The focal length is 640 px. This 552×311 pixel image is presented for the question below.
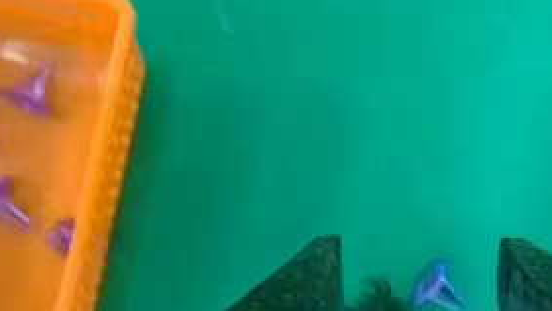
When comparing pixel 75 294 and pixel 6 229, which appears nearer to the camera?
pixel 75 294

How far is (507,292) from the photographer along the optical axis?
95 mm

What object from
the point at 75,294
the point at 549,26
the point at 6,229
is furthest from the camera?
the point at 6,229

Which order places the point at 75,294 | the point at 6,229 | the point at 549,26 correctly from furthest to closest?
the point at 6,229
the point at 549,26
the point at 75,294

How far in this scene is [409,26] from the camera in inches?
10.27

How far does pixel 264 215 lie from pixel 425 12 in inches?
4.24

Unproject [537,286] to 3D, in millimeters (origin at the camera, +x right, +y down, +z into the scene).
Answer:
(35, 18, 82)

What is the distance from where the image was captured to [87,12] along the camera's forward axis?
0.230 meters

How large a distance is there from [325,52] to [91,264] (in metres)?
0.122

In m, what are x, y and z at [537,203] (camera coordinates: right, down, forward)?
(0.109, 0.020, 0.253)

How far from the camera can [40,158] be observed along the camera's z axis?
273 millimetres

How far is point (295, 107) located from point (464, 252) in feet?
0.303

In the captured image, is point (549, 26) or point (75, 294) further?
point (549, 26)

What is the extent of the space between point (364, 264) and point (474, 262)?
46 millimetres

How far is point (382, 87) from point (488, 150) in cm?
5.1

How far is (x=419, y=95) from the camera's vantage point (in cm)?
26.0

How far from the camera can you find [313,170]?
0.867ft

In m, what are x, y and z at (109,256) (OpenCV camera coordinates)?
(-0.067, 0.042, 0.273)

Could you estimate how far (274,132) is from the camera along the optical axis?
26.7 centimetres

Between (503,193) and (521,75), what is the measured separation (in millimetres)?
50

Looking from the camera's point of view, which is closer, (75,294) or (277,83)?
(75,294)

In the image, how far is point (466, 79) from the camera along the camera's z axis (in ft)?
0.845

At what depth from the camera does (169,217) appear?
27.1 centimetres
